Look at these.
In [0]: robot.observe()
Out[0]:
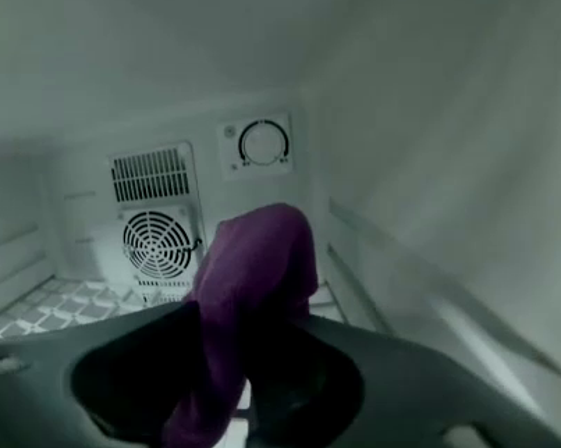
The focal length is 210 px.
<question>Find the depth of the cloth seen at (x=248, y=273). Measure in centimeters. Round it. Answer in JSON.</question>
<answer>{"estimate_cm": 9}</answer>
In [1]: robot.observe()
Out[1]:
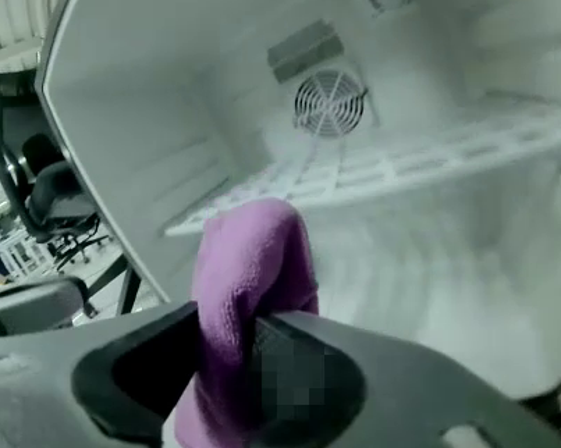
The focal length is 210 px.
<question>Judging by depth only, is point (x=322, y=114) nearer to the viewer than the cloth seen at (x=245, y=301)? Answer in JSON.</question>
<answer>{"estimate": false}</answer>
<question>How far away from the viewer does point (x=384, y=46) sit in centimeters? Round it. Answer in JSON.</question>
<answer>{"estimate_cm": 17}</answer>
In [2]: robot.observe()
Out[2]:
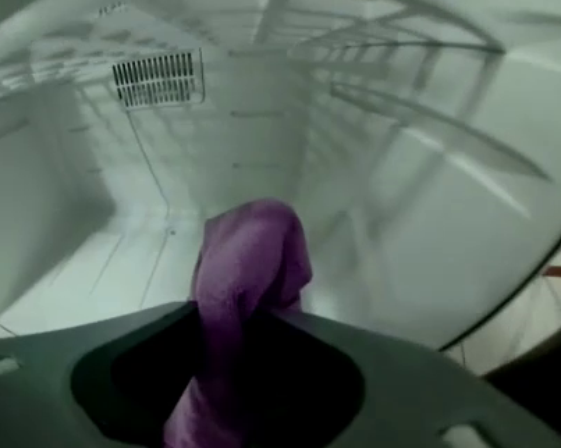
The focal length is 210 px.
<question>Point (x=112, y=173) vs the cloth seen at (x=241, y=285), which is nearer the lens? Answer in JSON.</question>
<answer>{"estimate": "cloth seen at (x=241, y=285)"}</answer>
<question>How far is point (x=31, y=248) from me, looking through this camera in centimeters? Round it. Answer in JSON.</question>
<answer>{"estimate_cm": 14}</answer>
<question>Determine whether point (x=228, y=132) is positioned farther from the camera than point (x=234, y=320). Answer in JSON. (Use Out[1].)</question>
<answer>{"estimate": true}</answer>
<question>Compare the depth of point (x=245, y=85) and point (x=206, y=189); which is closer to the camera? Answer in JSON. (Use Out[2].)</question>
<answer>{"estimate": "point (x=245, y=85)"}</answer>
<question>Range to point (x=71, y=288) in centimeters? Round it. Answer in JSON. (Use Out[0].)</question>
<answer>{"estimate_cm": 18}</answer>
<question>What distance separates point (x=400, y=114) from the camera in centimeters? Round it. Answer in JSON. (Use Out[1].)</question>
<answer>{"estimate_cm": 21}</answer>
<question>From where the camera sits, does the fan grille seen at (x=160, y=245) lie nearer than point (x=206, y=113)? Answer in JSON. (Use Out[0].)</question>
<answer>{"estimate": false}</answer>
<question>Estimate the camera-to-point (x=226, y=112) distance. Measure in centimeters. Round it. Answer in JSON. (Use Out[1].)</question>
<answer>{"estimate_cm": 27}</answer>
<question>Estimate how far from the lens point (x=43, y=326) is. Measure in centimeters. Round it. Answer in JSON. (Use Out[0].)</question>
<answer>{"estimate_cm": 12}</answer>
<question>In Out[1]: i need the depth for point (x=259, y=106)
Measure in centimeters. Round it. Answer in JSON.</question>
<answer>{"estimate_cm": 25}</answer>
